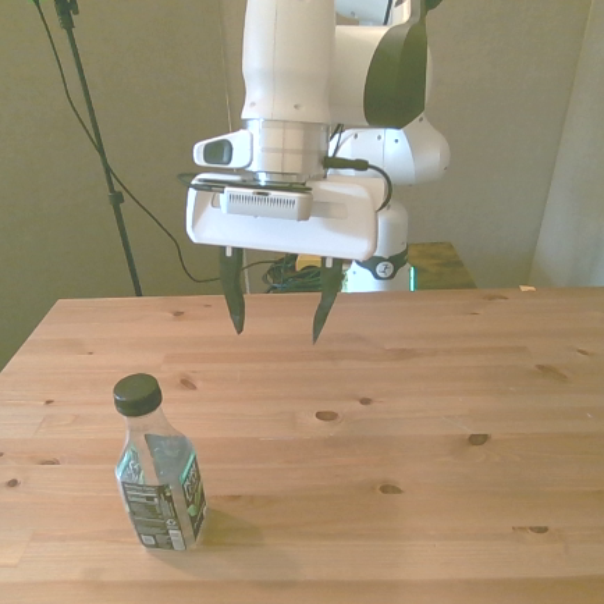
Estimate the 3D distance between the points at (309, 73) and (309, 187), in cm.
9.9
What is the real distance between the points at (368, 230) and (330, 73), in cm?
14.5
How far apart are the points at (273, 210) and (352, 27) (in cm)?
20.1
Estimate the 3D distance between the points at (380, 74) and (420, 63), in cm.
4.0
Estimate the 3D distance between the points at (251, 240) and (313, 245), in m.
0.065
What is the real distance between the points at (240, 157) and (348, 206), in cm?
11.2
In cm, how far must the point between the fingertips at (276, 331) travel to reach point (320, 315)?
5.9
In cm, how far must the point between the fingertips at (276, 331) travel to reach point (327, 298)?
7.5
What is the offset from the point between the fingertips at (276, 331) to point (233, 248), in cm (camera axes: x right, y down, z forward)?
-4.4, -8.7, -3.2
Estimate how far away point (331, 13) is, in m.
0.478
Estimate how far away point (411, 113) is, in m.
0.552
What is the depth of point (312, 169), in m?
0.510
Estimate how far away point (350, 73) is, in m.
0.533
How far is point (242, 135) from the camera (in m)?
0.504
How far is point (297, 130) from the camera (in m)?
0.489
